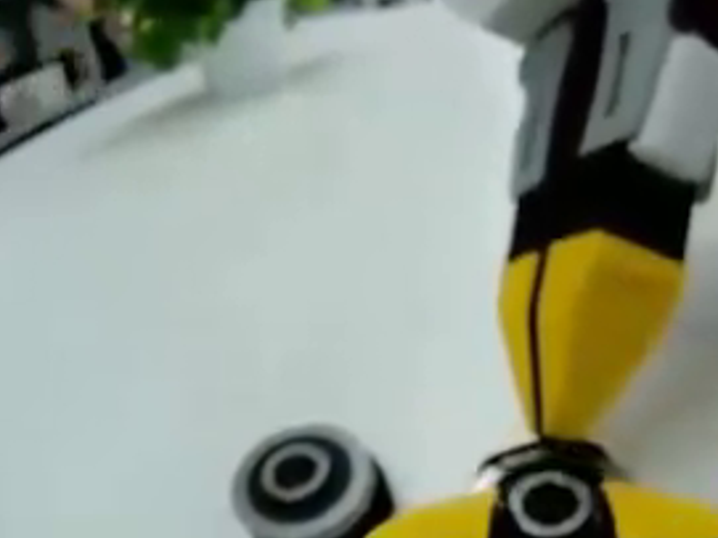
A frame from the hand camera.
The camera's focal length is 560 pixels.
Query: If you measured from the camera, would the spot at [462, 91] or the spot at [417, 197] be closer?
Result: That would be the spot at [417, 197].
Query: What is the distance between the camera and the spot at [464, 157], in cm?
Result: Approximately 37.5 cm.
Query: Is the spot at [351, 396] in front of the spot at [165, 83], as seen from the camera? (Y/N)
Result: Y.
Query: Range to the spot at [287, 404], in cm?
Result: Maybe 20.4 cm.
Query: camera to the spot at [364, 102] distance pls
(Unit: cm)
Result: It's 57.1 cm away.
Query: The spot at [464, 157] from the spot at [462, 91], distance, in cm?
Result: Looks like 19.7 cm.
Query: What is the direct line distance between the spot at [287, 404] and the spot at [165, 83], in cm?
Result: Around 112.4 cm, point to point.
